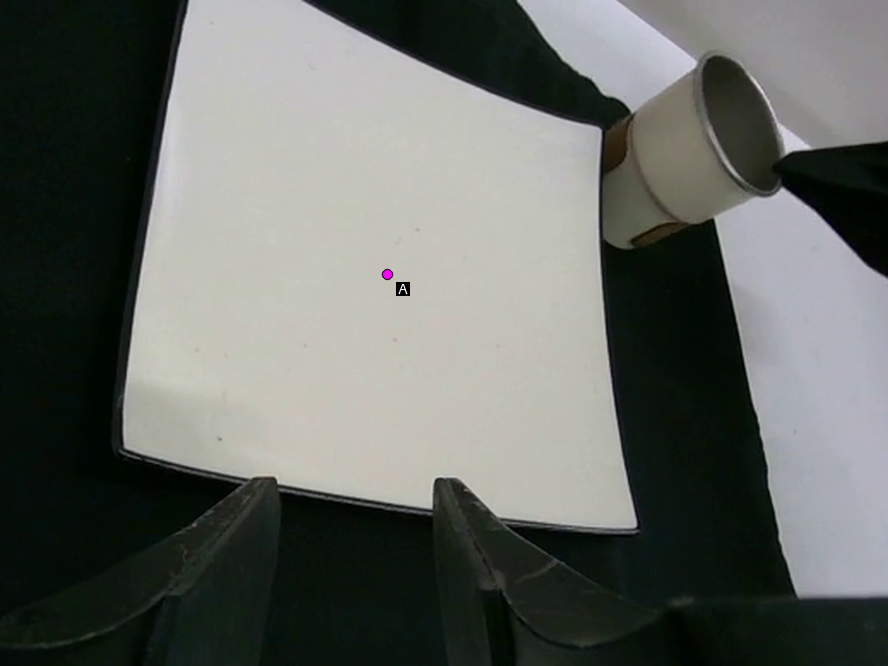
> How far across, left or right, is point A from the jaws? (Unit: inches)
0.2 to the right
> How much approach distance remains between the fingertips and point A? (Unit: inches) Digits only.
5.2
